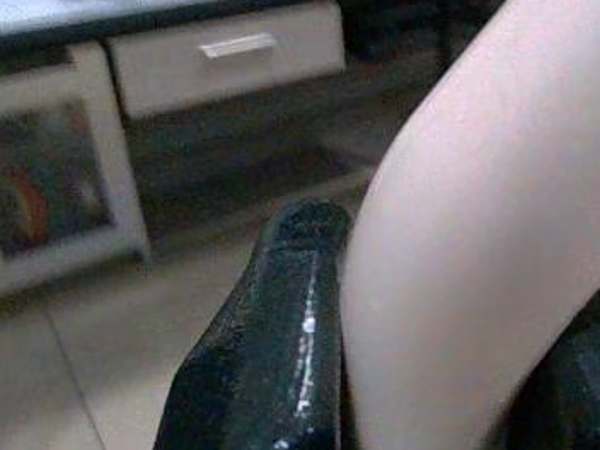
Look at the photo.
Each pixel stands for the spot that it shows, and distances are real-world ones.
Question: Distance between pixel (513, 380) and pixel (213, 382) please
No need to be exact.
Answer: about 1 inch

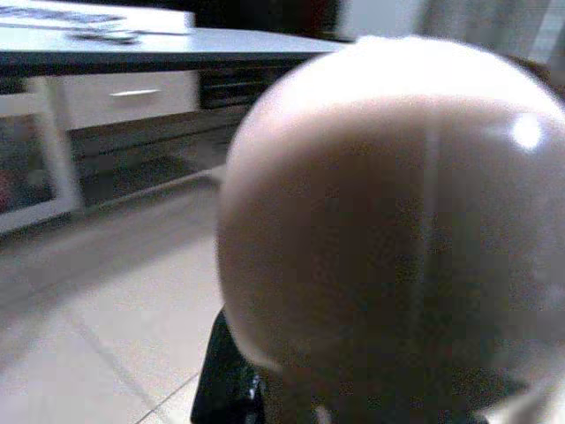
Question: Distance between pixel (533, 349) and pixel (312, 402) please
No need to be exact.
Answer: about 2 inches

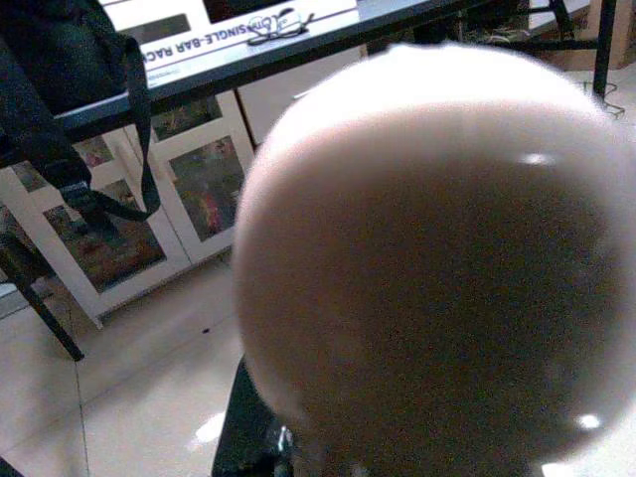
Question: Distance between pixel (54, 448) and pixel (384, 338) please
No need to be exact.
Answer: about 43 inches

